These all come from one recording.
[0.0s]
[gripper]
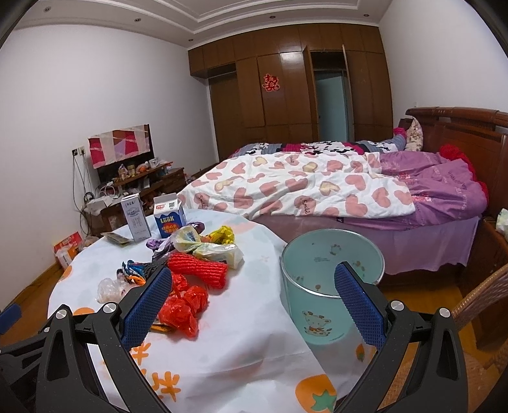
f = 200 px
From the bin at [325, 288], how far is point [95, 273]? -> Straight line: 25 inches.
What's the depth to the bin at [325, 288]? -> Close to 20 inches.
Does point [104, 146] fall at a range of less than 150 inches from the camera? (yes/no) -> yes
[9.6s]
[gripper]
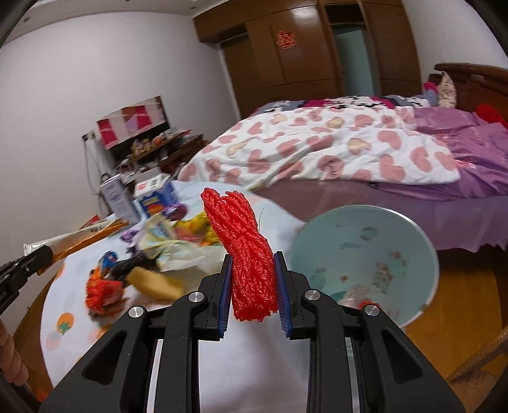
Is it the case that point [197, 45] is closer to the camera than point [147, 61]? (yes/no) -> no
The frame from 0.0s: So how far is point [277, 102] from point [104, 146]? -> Roughly 108 inches.
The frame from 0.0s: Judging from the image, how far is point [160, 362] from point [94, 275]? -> I get 13 inches.
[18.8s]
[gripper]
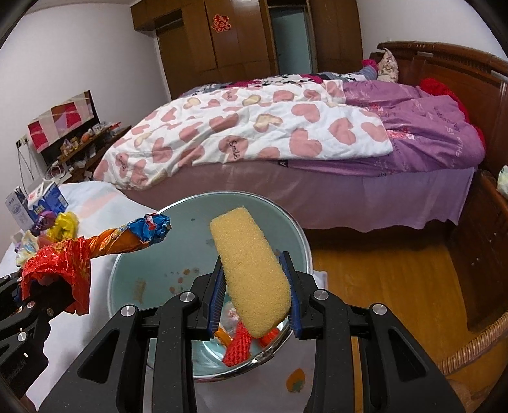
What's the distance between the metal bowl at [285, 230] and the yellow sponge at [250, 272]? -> Around 5 inches, point to point.
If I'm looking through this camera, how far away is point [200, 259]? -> It's 13 inches away.
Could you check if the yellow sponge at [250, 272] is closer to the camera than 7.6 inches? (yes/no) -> yes
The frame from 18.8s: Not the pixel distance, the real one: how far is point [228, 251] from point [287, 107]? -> Straight line: 29 inches.
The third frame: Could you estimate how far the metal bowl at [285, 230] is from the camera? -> It's about 8 inches away.
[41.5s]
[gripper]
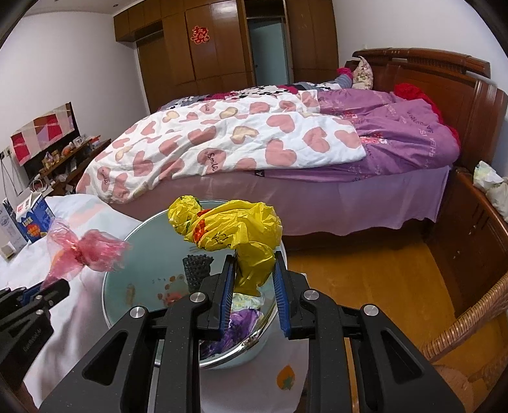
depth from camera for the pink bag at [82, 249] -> Close to 4 inches.
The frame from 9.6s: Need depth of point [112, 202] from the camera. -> About 16 inches.
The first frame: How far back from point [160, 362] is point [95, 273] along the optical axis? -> Around 7 inches, I think.
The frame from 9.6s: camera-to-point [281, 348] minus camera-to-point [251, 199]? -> Close to -9 inches.
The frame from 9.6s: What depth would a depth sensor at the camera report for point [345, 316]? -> Depth: 3 inches.
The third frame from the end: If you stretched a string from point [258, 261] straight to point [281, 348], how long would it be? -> Close to 4 inches.
